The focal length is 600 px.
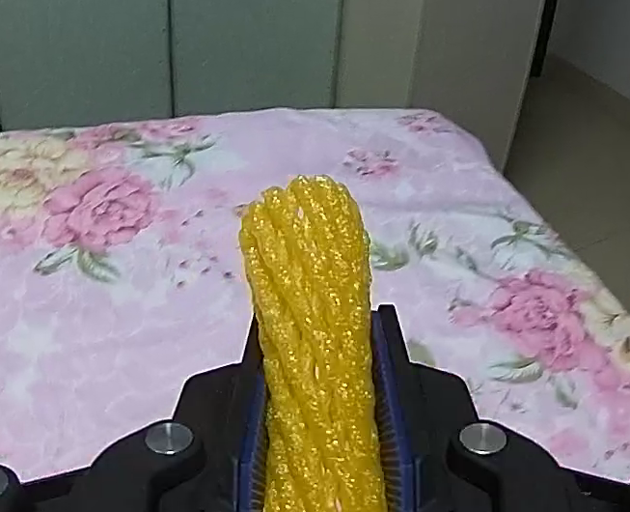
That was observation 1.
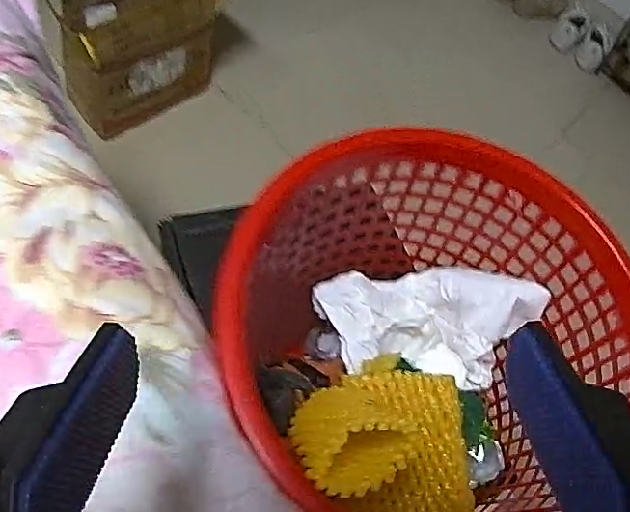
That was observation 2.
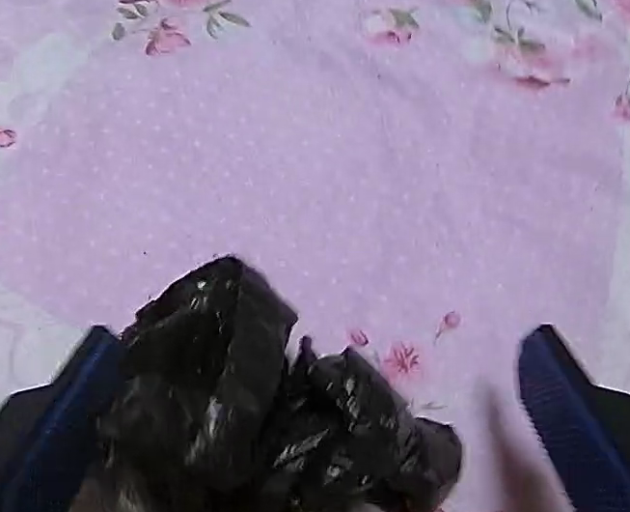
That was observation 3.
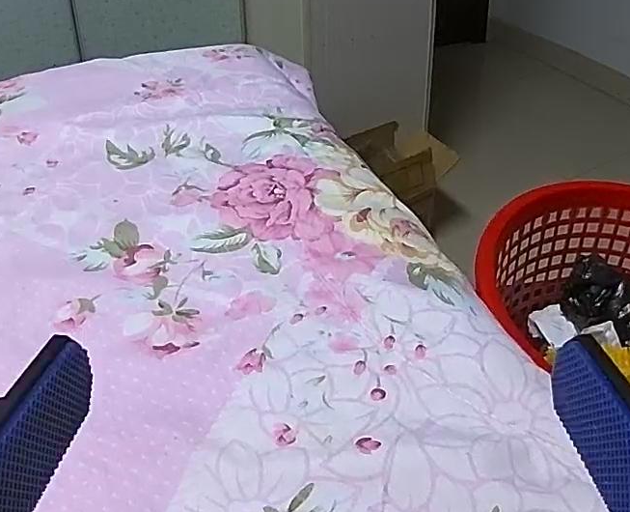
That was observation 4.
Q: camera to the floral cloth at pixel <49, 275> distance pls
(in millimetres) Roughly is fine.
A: 298 mm
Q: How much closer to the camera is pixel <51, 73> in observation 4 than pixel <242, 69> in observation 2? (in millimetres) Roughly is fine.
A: 739 mm
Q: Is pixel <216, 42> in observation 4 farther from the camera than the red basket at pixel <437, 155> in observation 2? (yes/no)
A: yes
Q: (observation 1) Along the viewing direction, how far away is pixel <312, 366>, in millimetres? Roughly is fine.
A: 98 mm
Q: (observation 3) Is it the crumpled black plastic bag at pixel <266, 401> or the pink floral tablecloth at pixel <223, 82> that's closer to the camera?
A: the crumpled black plastic bag
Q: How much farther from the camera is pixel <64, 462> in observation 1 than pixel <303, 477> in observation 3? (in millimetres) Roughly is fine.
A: 151 mm
